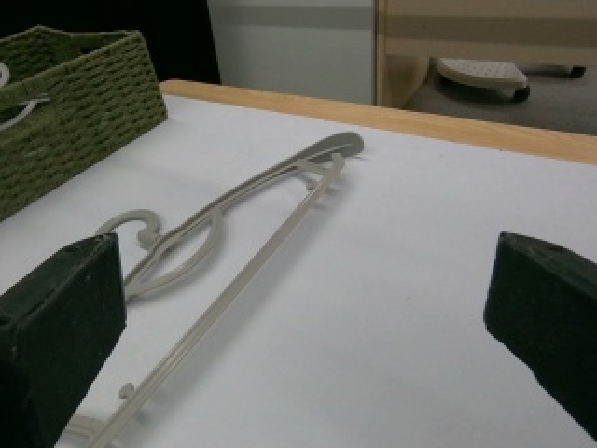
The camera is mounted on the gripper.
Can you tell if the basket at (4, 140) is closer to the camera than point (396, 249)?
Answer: No
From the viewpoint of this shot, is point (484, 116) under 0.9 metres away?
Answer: No
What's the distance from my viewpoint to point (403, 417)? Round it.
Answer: 23 centimetres
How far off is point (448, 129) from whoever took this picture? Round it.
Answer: 49 centimetres
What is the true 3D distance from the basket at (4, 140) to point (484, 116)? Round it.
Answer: 170 centimetres
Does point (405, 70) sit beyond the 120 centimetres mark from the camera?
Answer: Yes
